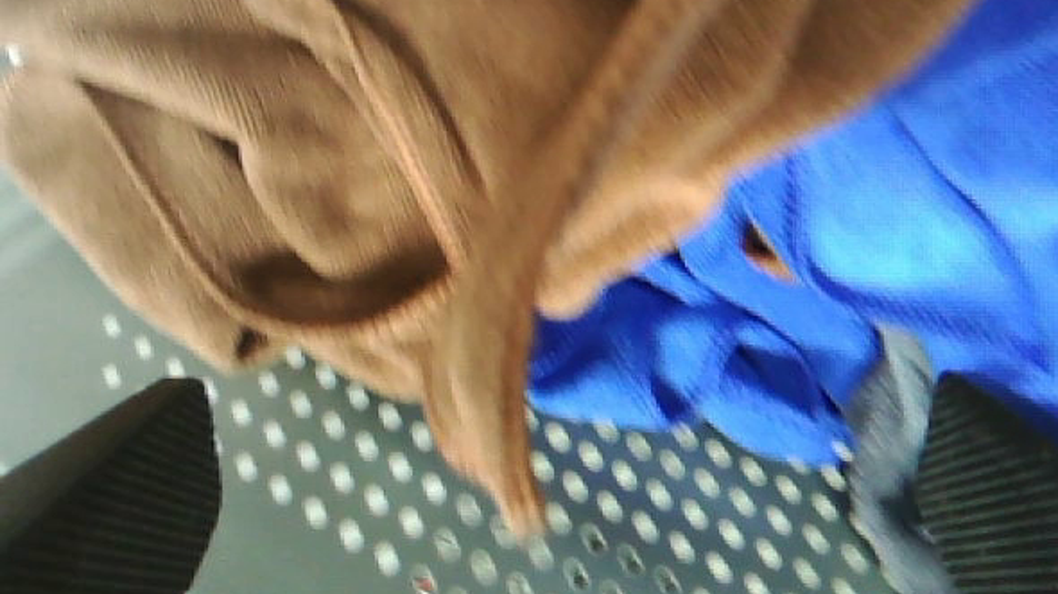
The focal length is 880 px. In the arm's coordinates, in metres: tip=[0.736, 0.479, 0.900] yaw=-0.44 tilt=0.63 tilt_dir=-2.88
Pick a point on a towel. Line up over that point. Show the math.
Towel: pixel (449, 31)
Spot straight below the gripper: (569, 439)
Error right in the image ≈ -0.063 m
Error up in the image ≈ 0.010 m
Image right, in the arm's axes = (cos(yaw), sin(yaw)) = (cos(-0.44), sin(-0.44)) = (0.905, -0.426)
Image up, in the arm's axes = (-sin(yaw), cos(yaw)) = (0.426, 0.905)
Move = error right × image right + error up × image up = -0.063 × (0.905, -0.426) + 0.010 × (0.426, 0.905) = (-0.053, 0.036) m
Target = tip + move = (0.736, 0.479) + (-0.053, 0.036) = (0.683, 0.515) m
Length of the move = √((-0.053)² + 0.036²) = 0.064 m
Already lined up (within 0.02 m)? 0.064 ≥ 0.02, so no
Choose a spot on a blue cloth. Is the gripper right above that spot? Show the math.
Blue cloth: pixel (967, 209)
Spot straight below the gripper: (569, 439)
Error right in the image ≈ 0.039 m
Error up in the image ≈ -0.010 m (measured in the arm's xy plane; from this camera angle, the point appears above the landing spot)
Image right, in the arm's axes = (cos(yaw), sin(yaw)) = (cos(-0.44), sin(-0.44)) = (0.905, -0.426)
Image up, in the arm's axes = (-sin(yaw), cos(yaw)) = (0.426, 0.905)
Move = error right × image right + error up × image up = 0.039 × (0.905, -0.426) + (-0.010) × (0.426, 0.905) = (0.031, -0.026) m
Target = tip + move = (0.736, 0.479) + (0.031, -0.026) = (0.767, 0.453) m
Length of the move = √(0.031² + (-0.026)²) = 0.040 m
Lined up (within 0.02 m)? 0.040 ≥ 0.02, so no
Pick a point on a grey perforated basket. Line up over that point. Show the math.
Grey perforated basket: pixel (680, 551)
Spot straight below the gripper: (569, 439)
Error right in the image ≈ 0.008 m
Error up in the image ≈ -0.117 m
Image right, in the arm's axes = (cos(yaw), sin(yaw)) = (cos(-0.44), sin(-0.44)) = (0.905, -0.426)
Image up, in the arm's axes = (-sin(yaw), cos(yaw)) = (0.426, 0.905)
Move = error right × image right + error up × image up = 0.008 × (0.905, -0.426) + (-0.117) × (0.426, 0.905) = (-0.043, -0.109) m
Target = tip + move = (0.736, 0.479) + (-0.043, -0.109) = (0.693, 0.370) m
Length of the move = √((-0.043)² + (-0.109)²) = 0.117 m
Already lined up (within 0.02 m)? 0.117 ≥ 0.02, so no
